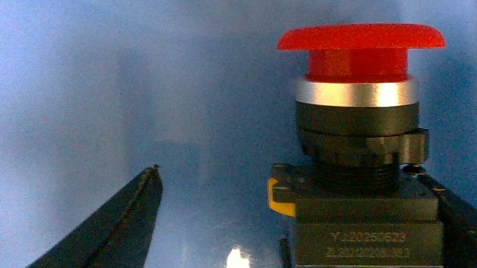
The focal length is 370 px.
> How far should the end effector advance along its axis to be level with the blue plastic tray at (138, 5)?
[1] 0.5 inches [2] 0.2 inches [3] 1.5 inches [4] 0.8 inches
3
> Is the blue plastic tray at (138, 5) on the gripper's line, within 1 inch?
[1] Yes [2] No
2
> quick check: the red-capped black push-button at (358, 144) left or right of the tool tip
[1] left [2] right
2
